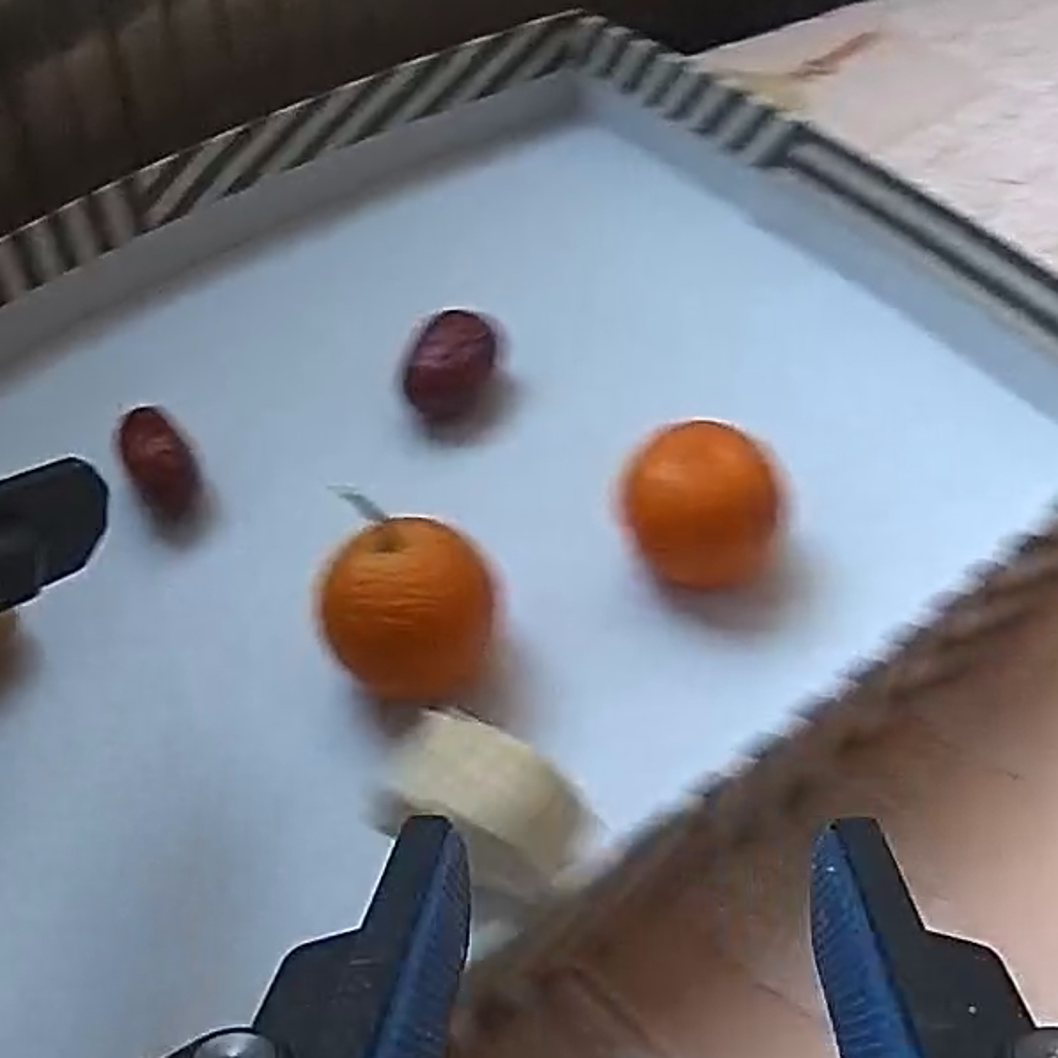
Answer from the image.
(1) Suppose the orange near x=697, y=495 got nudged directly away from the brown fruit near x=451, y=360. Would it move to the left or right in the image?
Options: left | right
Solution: right
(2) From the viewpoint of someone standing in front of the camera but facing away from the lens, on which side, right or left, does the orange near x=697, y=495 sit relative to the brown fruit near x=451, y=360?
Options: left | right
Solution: right
